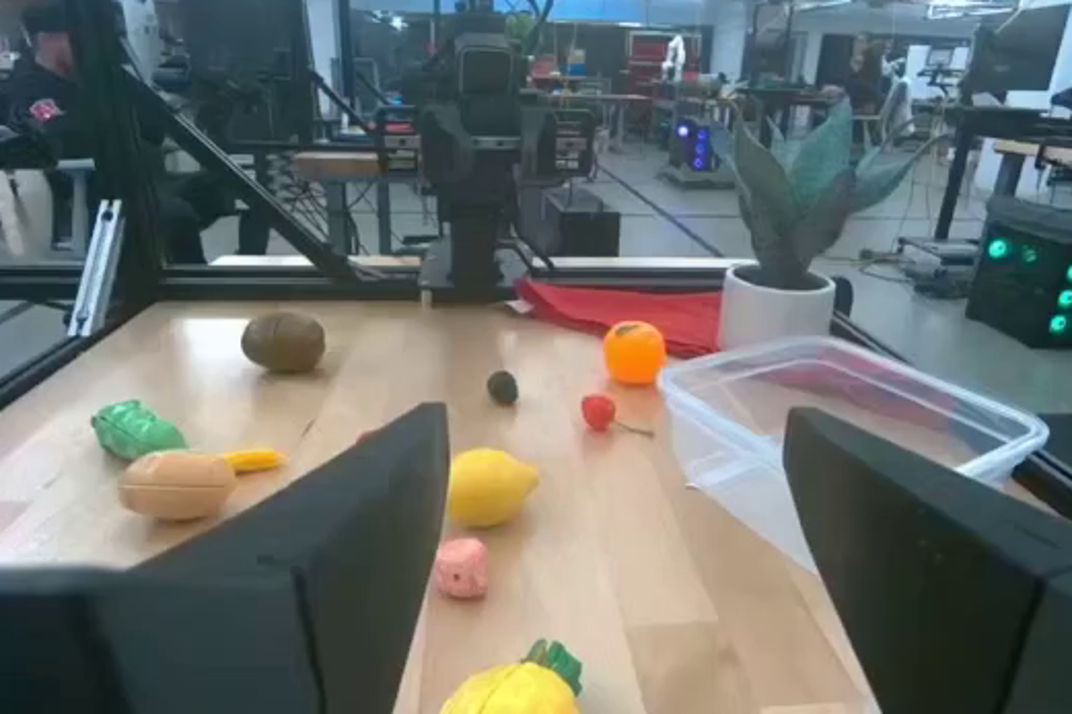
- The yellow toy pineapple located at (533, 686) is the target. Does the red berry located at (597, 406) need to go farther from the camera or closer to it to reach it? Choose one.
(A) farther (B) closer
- B
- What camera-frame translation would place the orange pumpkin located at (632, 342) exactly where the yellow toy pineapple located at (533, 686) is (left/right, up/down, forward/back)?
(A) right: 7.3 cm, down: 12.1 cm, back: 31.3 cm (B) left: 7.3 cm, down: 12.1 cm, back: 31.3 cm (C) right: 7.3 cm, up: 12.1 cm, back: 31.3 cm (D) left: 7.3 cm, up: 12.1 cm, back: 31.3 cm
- B
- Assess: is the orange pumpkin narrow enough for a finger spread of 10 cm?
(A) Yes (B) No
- A
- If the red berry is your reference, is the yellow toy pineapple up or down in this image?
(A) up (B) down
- B
